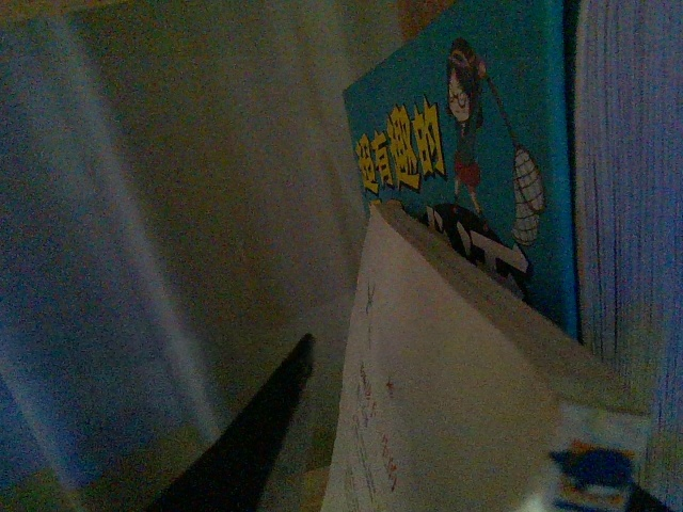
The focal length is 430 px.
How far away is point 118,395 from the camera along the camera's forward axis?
1.369ft

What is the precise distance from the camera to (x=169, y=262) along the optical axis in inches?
15.59

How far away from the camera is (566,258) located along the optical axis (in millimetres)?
73

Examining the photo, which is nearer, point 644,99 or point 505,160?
point 644,99

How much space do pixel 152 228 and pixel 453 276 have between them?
360 mm

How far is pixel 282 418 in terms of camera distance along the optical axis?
0.078m

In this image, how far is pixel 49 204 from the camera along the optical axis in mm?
362

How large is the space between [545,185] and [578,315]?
0.079 feet

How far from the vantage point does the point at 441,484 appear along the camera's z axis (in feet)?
0.246

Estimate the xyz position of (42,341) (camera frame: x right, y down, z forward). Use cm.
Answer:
(-27.5, 7.4, 38.8)

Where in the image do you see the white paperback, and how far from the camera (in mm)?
(448, 395), 75 mm

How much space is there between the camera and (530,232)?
0.261ft

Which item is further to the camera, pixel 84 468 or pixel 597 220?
pixel 84 468

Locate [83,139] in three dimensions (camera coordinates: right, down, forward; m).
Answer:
(-0.215, -0.103, 0.353)

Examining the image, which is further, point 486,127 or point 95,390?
point 95,390

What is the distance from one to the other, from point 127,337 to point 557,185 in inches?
16.58

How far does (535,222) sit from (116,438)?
47.4cm

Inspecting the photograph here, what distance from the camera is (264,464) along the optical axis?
7.1cm
